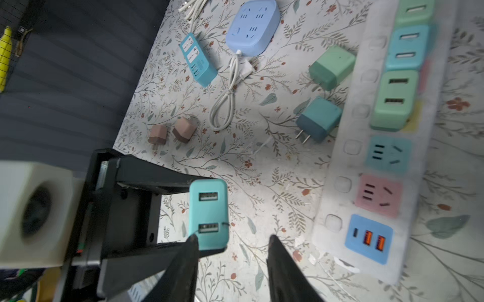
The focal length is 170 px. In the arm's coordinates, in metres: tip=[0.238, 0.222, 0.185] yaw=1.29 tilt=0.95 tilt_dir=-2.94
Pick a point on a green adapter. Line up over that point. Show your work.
Green adapter: at (399, 84)
Going straight down, the gripper lands at: (300, 224)
Error right in the picture ≈ 0.116 m
Error up in the picture ≈ 0.114 m
Picture right, in the arm's axes = (cos(yaw), sin(yaw)) = (cos(1.29), sin(1.29)) = (0.277, 0.961)
Picture up, in the arm's axes = (-sin(yaw), cos(yaw)) = (-0.961, 0.277)
Move = error right × picture right + error up × picture up = 0.116 × (0.277, 0.961) + 0.114 × (-0.961, 0.277) = (-0.077, 0.143) m
Target = tip + move = (0.238, 0.222) + (-0.077, 0.143) = (0.161, 0.365) m
Distance to move = √((-0.077)² + 0.143²) = 0.162 m
Lined up already (within 0.02 m)? 0.162 ≥ 0.02, so no
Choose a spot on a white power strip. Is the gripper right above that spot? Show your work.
White power strip: at (336, 210)
Going straight down, the gripper lands at: (300, 224)
Error right in the picture ≈ 0.048 m
Error up in the picture ≈ 0.016 m
Picture right, in the arm's axes = (cos(yaw), sin(yaw)) = (cos(1.29), sin(1.29)) = (0.277, 0.961)
Picture up, in the arm's axes = (-sin(yaw), cos(yaw)) = (-0.961, 0.277)
Move = error right × picture right + error up × picture up = 0.048 × (0.277, 0.961) + 0.016 × (-0.961, 0.277) = (-0.002, 0.051) m
Target = tip + move = (0.238, 0.222) + (-0.002, 0.051) = (0.236, 0.273) m
Distance to move = √((-0.002)² + 0.051²) = 0.051 m
Lined up (within 0.02 m)? 0.051 ≥ 0.02, so no
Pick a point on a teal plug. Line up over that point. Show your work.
Teal plug: at (318, 120)
Going straight down, the gripper lands at: (300, 224)
Error right in the picture ≈ 0.046 m
Error up in the picture ≈ 0.123 m
Picture right, in the arm's axes = (cos(yaw), sin(yaw)) = (cos(1.29), sin(1.29)) = (0.277, 0.961)
Picture up, in the arm's axes = (-sin(yaw), cos(yaw)) = (-0.961, 0.277)
Move = error right × picture right + error up × picture up = 0.046 × (0.277, 0.961) + 0.123 × (-0.961, 0.277) = (-0.105, 0.078) m
Target = tip + move = (0.238, 0.222) + (-0.105, 0.078) = (0.133, 0.300) m
Distance to move = √((-0.105)² + 0.078²) = 0.131 m
Lined up already (within 0.02 m)? 0.131 ≥ 0.02, so no
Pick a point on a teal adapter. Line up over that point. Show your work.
Teal adapter: at (209, 202)
Going straight down, the gripper lands at: (300, 224)
Error right in the picture ≈ -0.017 m
Error up in the picture ≈ 0.021 m
Picture right, in the arm's axes = (cos(yaw), sin(yaw)) = (cos(1.29), sin(1.29)) = (0.277, 0.961)
Picture up, in the arm's axes = (-sin(yaw), cos(yaw)) = (-0.961, 0.277)
Move = error right × picture right + error up × picture up = -0.017 × (0.277, 0.961) + 0.021 × (-0.961, 0.277) = (-0.025, -0.011) m
Target = tip + move = (0.238, 0.222) + (-0.025, -0.011) = (0.213, 0.211) m
Distance to move = √((-0.025)² + (-0.011)²) = 0.027 m
Lined up already (within 0.02 m)? 0.027 ≥ 0.02, so no
